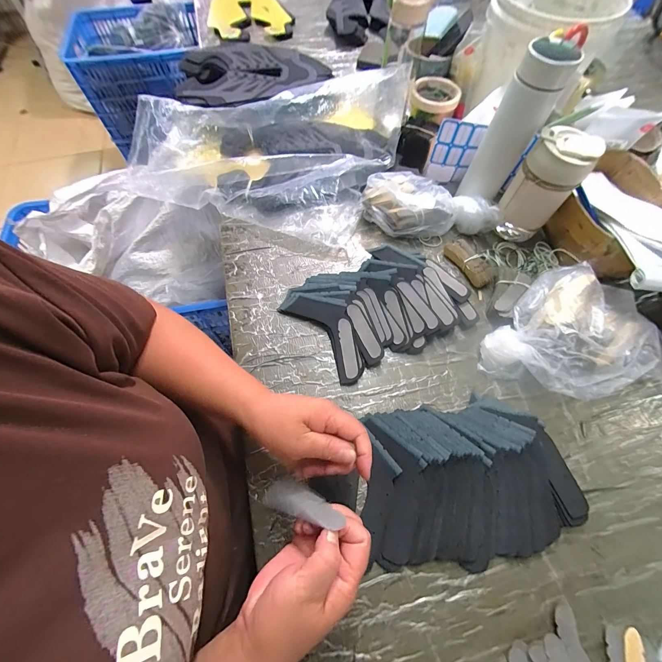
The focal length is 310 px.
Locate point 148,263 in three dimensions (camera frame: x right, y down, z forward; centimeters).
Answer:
(-43.1, -16.0, 72.4)

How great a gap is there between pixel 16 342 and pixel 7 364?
1.3 centimetres

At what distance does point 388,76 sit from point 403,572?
0.72 metres

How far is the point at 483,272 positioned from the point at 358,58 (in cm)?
67.5

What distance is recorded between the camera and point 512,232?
52.4cm

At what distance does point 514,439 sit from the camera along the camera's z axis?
0.37 meters

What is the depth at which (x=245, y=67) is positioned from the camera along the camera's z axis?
636 millimetres

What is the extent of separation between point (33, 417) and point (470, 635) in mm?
419

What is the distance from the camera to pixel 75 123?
1715mm

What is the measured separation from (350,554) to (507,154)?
1.824 feet

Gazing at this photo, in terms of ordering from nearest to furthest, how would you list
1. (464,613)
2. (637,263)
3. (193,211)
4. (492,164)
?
(464,613)
(637,263)
(492,164)
(193,211)

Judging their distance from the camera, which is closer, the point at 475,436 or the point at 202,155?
the point at 475,436

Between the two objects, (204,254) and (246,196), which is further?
(204,254)

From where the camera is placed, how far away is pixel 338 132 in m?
0.57

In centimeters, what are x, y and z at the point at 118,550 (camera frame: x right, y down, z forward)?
(-14.1, 14.5, 20.3)

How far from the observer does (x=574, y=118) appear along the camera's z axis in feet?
1.57

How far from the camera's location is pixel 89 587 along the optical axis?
0.604ft

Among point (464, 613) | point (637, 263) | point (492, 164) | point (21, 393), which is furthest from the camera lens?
point (492, 164)

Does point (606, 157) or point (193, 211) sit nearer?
point (606, 157)

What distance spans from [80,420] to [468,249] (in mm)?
530

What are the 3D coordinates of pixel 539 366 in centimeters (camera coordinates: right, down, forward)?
(26.4, 4.5, 39.3)

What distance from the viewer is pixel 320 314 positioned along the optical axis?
45.2 centimetres

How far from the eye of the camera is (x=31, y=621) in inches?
6.23
